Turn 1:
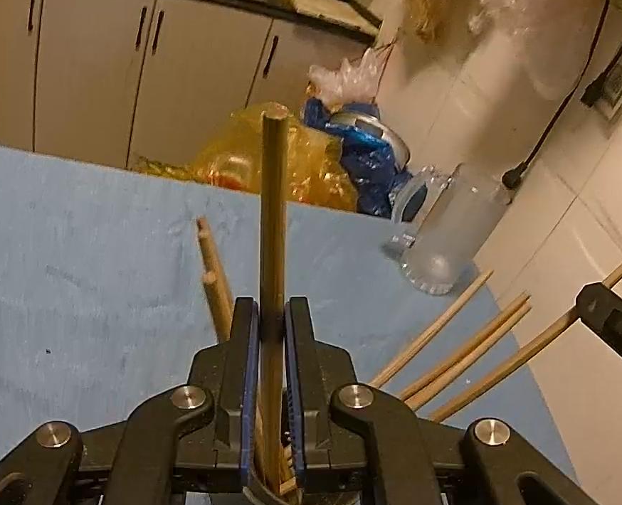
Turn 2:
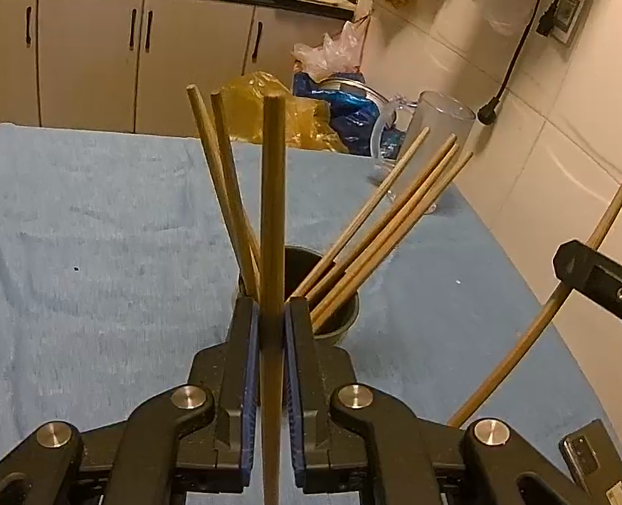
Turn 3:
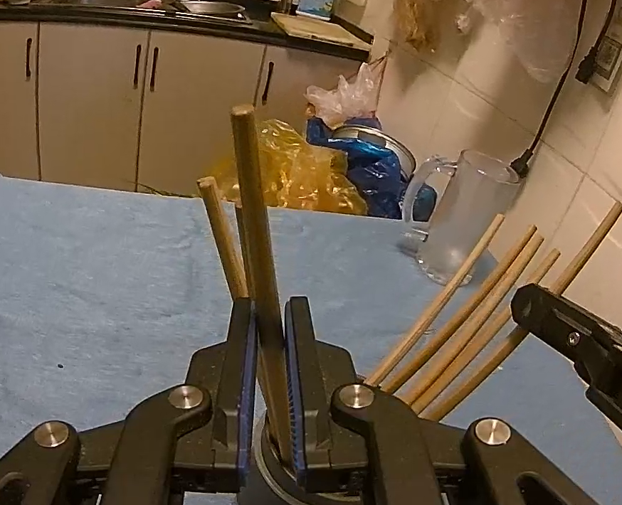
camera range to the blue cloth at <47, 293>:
13.1 inches
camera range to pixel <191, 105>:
51.0 inches
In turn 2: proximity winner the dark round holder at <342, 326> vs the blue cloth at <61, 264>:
the dark round holder
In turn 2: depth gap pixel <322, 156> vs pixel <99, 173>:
6.5 inches
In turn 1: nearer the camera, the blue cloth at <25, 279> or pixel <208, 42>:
the blue cloth at <25, 279>
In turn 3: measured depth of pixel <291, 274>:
17.9 inches
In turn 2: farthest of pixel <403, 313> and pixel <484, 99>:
pixel <484, 99>
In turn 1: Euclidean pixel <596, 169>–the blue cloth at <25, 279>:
28.8 inches
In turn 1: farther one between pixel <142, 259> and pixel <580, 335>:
pixel <580, 335>
